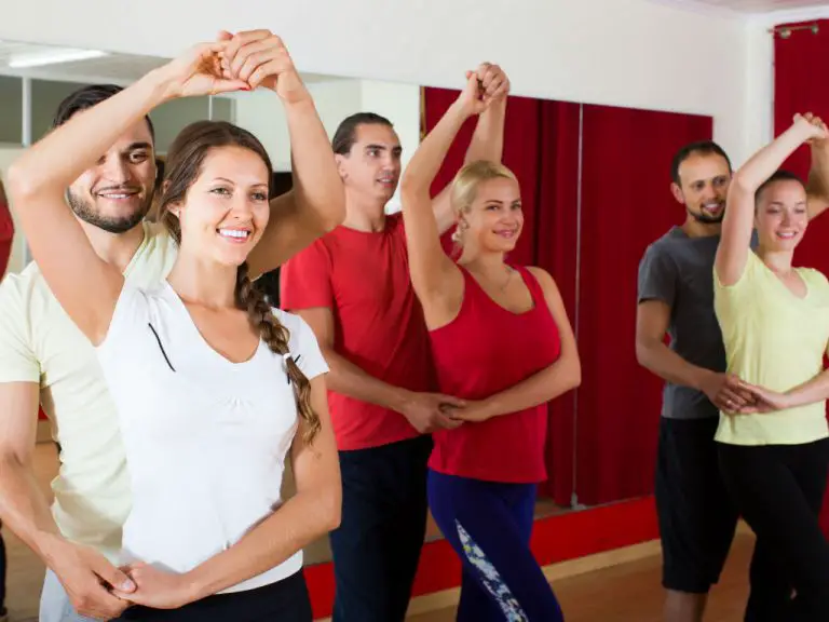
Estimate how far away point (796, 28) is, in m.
5.277
